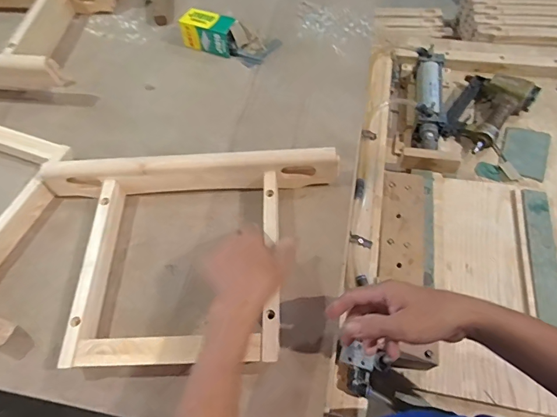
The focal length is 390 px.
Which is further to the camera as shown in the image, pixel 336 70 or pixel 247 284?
pixel 336 70

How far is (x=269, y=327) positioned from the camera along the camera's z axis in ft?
1.713

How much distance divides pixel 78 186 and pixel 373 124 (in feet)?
1.930

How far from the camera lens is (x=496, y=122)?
0.865 m

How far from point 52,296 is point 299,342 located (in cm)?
40.0

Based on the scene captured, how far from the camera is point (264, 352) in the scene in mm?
504

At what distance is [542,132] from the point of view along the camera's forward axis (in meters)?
0.879

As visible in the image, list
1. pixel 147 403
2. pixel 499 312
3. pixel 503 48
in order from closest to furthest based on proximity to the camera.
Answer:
pixel 499 312
pixel 147 403
pixel 503 48

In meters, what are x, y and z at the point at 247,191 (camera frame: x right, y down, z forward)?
(-0.053, -0.030, 0.664)

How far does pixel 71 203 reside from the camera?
0.692 m

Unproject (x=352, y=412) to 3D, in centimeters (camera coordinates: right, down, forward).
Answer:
(11.1, 30.5, 57.6)

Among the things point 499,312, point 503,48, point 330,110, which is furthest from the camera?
point 503,48

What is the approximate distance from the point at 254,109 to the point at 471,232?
1.629 feet

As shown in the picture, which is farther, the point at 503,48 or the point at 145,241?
the point at 503,48

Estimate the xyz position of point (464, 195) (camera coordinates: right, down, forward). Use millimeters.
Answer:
(391, -29, 800)

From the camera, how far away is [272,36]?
2.922ft

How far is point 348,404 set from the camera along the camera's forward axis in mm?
574

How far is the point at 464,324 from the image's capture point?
0.411m

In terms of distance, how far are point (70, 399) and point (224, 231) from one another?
314mm

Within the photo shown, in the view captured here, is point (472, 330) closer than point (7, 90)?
Yes

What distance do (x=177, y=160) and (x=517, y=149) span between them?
738 millimetres

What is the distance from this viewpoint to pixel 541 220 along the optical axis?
2.447 ft

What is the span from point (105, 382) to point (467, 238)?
67.1 cm
